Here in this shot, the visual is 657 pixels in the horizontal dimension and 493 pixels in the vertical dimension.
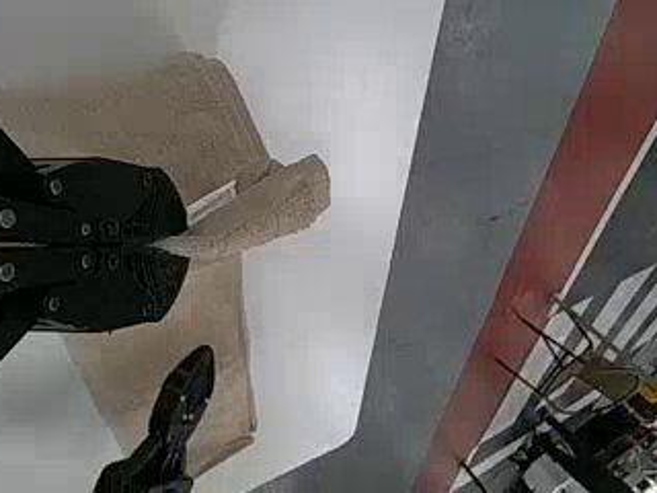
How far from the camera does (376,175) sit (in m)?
0.501

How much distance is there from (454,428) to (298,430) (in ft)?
12.717

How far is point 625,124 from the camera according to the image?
7.634 ft

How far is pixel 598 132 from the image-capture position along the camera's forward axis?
2242 millimetres

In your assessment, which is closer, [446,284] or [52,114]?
[52,114]

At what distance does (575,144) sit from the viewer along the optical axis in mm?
2203

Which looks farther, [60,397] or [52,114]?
[60,397]

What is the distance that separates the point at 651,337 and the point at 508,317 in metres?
4.651

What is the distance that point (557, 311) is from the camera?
3.615 metres

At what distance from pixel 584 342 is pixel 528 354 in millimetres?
909

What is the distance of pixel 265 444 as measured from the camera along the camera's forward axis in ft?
2.473

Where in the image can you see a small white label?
[212,204]

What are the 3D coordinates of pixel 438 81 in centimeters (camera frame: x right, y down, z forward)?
(37.8, -56.8, 151.4)

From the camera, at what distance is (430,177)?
180.1cm

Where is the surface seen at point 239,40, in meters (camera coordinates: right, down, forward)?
(-0.069, -0.160, 0.344)

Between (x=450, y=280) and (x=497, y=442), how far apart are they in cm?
403.4

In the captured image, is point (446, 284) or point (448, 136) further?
point (446, 284)

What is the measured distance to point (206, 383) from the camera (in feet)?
1.632
